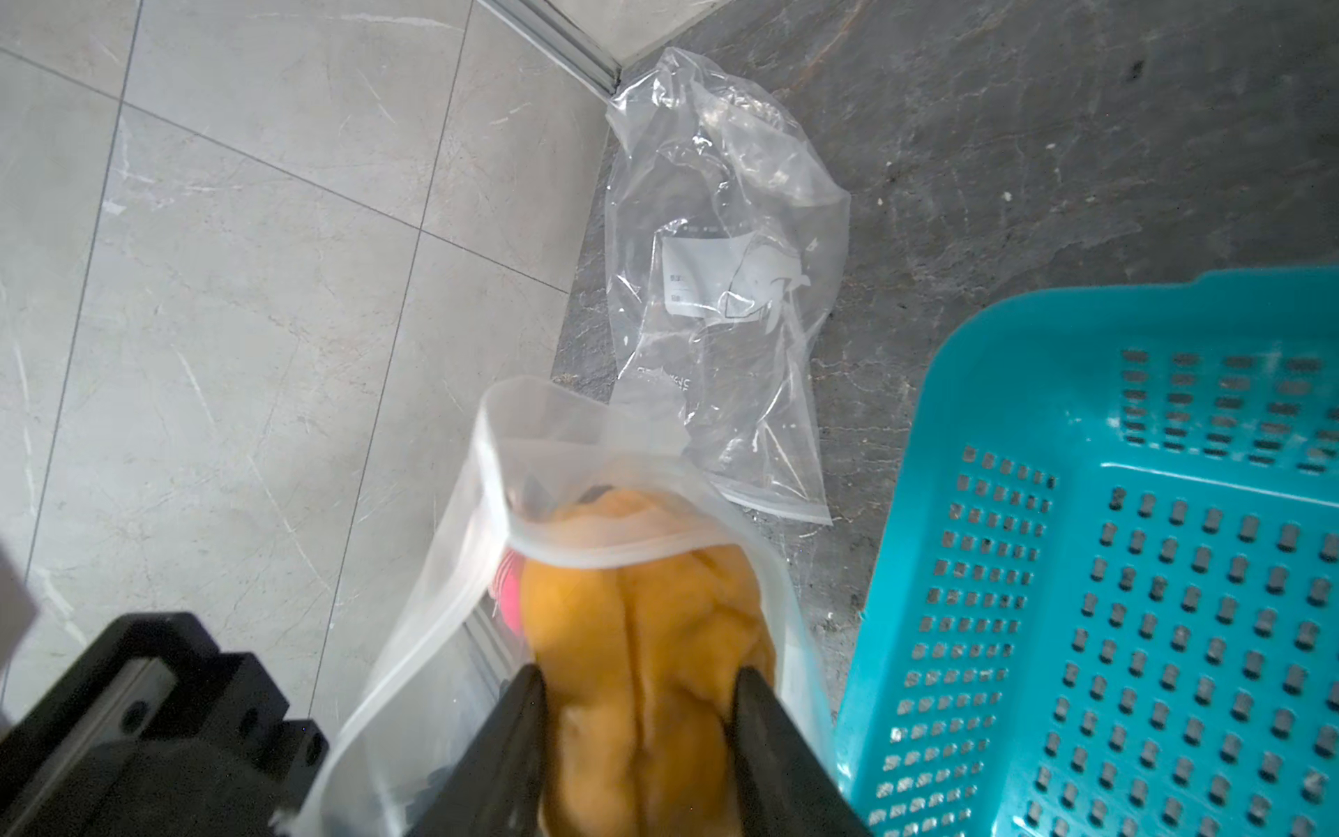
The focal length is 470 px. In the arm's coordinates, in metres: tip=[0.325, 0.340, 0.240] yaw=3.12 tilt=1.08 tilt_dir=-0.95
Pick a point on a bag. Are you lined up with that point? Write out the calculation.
Bag: pixel (727, 210)
Spot straight below the gripper: (894, 643)
Gap right in the image ≈ -0.112 m
Gap up in the image ≈ 0.290 m
Image right, in the arm's axes = (cos(yaw), sin(yaw)) = (cos(3.12), sin(3.12)) = (-1.000, 0.022)
Image up, in the arm's axes = (-sin(yaw), cos(yaw)) = (-0.022, -1.000)
Move = gap right × image right + gap up × image up = -0.112 × (-1.000, 0.022) + 0.290 × (-0.022, -1.000) = (0.106, -0.292) m
Target = tip + move = (0.325, 0.340) + (0.106, -0.292) = (0.431, 0.048) m
Distance to move = √(0.106² + (-0.292)²) = 0.311 m
Lined up (within 0.02 m)? 0.311 ≥ 0.02, so no
